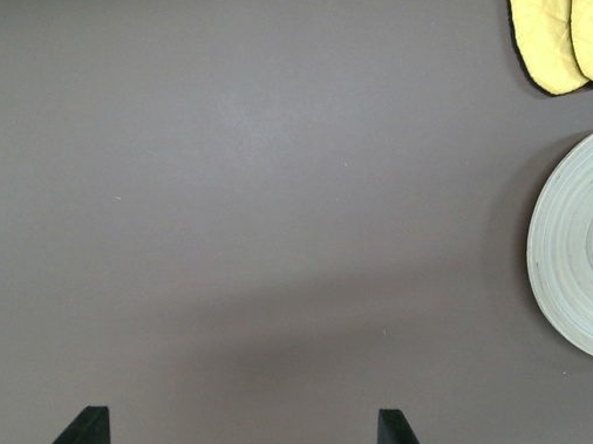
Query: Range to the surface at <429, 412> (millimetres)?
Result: approx. 581 mm
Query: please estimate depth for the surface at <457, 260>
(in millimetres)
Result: approx. 569 mm
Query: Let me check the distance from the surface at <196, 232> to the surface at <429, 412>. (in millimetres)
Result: approx. 378 mm
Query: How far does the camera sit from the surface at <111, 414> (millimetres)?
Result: approx. 566 mm
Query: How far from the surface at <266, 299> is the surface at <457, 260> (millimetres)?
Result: approx. 241 mm
